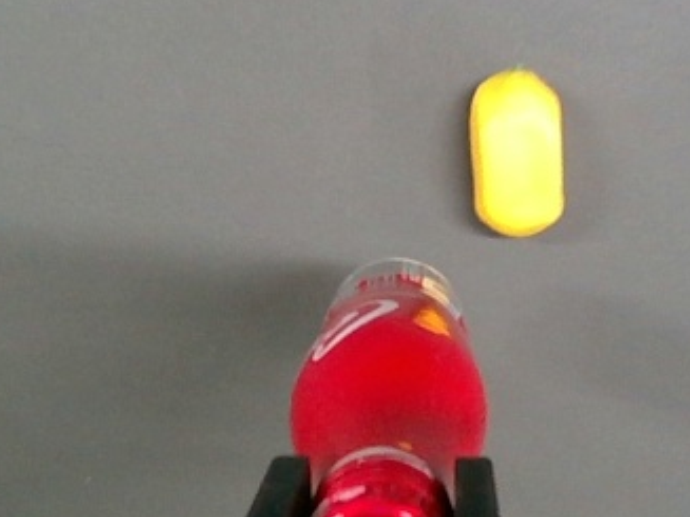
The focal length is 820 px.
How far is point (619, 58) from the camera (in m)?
0.426
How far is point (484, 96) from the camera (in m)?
0.398
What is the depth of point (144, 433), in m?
0.466
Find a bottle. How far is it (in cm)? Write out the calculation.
Pixel: (391, 397)
Endpoints: (298, 451), (480, 451)
Size in the image = 480 − 298 = 182 px
True size ≈ 4.2 cm
Distance = focal length × true size / size in the image = 820 × 4.2 / 182 = 18.9 cm
